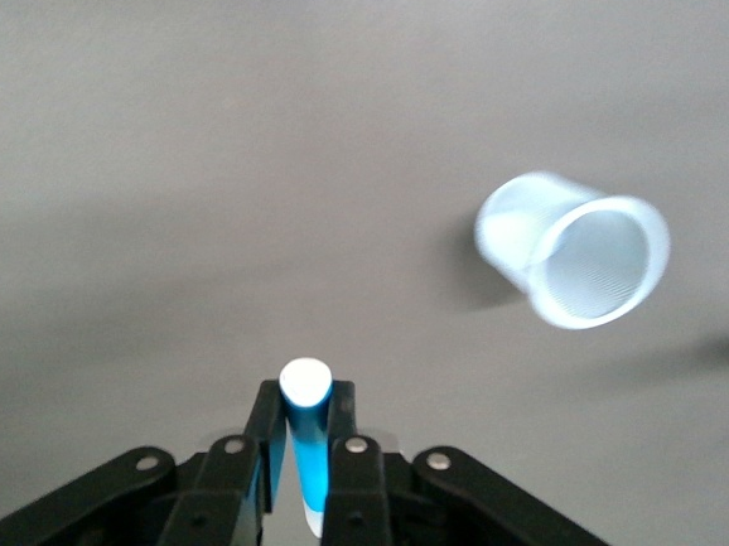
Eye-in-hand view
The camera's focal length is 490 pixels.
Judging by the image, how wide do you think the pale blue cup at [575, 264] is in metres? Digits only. 0.093
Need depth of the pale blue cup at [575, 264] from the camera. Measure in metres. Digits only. 0.384
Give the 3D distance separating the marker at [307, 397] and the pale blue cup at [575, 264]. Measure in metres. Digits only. 0.320
